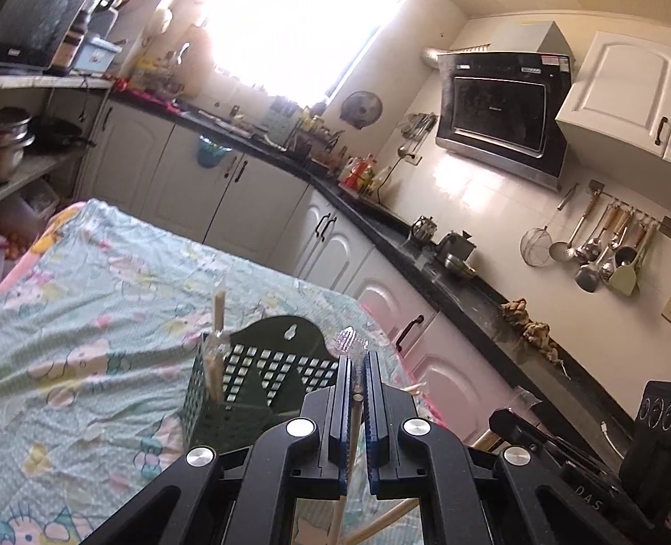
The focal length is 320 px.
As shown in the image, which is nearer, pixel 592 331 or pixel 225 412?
pixel 225 412

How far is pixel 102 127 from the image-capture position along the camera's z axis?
1.166m

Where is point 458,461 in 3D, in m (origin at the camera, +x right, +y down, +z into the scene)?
(0.027, 0.042, 0.059)

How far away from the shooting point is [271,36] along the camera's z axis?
5.720 ft

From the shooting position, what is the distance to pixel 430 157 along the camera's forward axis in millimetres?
1848

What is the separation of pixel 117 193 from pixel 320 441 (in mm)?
1799

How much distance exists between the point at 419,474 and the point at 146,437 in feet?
1.011

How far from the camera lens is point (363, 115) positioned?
2.139 metres

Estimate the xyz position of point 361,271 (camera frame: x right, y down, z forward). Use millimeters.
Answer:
(90, -4, 1118)

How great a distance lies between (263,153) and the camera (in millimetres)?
1578

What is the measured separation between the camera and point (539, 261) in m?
1.082

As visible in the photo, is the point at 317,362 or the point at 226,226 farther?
the point at 226,226

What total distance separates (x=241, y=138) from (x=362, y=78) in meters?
1.072

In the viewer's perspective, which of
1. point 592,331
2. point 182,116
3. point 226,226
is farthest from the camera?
point 226,226

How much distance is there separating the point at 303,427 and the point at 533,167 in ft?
4.700

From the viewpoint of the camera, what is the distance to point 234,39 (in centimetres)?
166.1

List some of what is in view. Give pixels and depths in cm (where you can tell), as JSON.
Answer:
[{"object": "dark green lattice utensil basket", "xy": [244, 390], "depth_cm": 29.2}, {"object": "wrapped chopstick", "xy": [337, 527]}]

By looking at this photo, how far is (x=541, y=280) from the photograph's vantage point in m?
1.064
